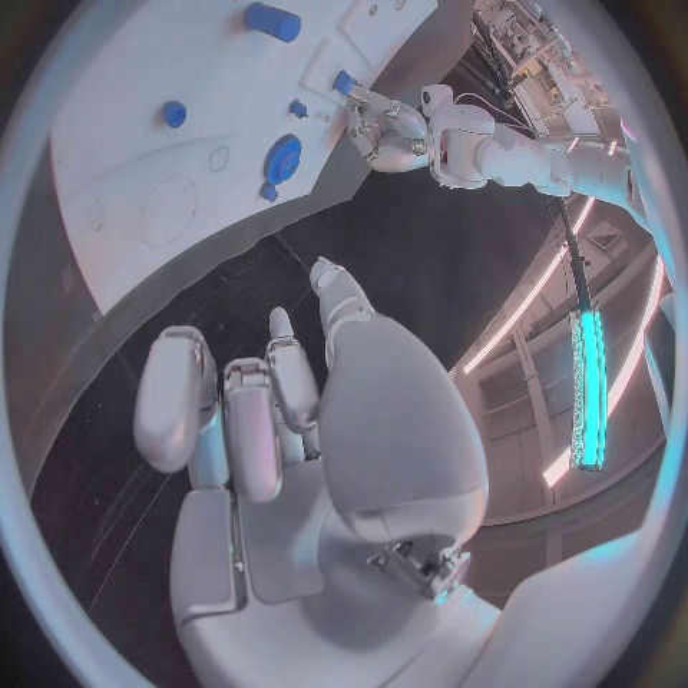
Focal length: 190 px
Of the spot at (489, 424) and the spot at (351, 255), the camera is closer to the spot at (351, 255).
Of the spot at (240, 178) and the spot at (284, 212), the camera is closer to the spot at (240, 178).
Of the spot at (508, 407) and the spot at (252, 209), the camera is closer to the spot at (252, 209).
The spot at (252, 209) lies at a distance from the spot at (489, 424) of about 290.8 cm.
The z-distance from the camera to the spot at (199, 310) is 52.5 cm.
From the spot at (199, 310) to the spot at (351, 255) it is 70.3 cm.
As the crow flies, the spot at (284, 212) to the spot at (508, 407) is 286.9 cm.
